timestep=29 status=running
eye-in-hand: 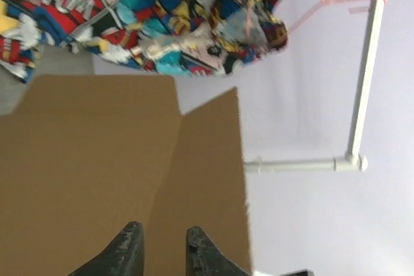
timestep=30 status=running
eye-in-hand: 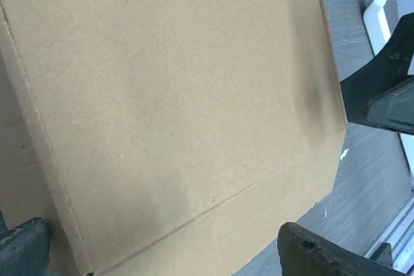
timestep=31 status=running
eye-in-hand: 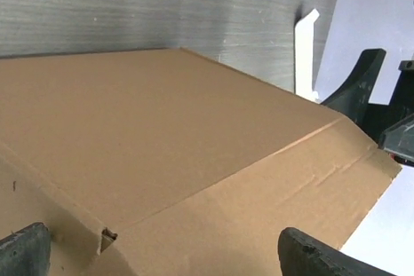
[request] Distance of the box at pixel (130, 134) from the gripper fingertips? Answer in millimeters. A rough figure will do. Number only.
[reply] 61
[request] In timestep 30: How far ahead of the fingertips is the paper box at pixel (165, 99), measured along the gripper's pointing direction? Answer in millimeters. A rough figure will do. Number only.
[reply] 60
